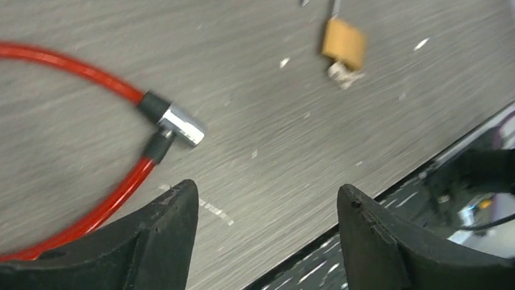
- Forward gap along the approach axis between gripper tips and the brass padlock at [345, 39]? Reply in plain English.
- In the gripper's forward direction, the gap from the tips to the brass padlock at [345, 39] measures 275 millimetres.
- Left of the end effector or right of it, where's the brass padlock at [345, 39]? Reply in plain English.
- Compared with the jaws, the brass padlock at [345, 39] is off to the right.
